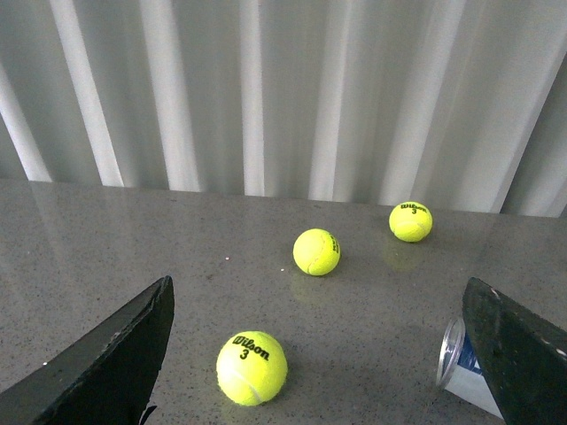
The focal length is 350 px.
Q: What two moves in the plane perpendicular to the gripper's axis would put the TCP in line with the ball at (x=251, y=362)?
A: Left: 1.5 in, down: 8.2 in.
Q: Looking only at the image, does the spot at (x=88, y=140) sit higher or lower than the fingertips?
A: Higher.
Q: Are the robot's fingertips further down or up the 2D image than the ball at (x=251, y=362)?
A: Up.
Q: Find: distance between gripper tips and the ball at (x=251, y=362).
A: 9.9 in.
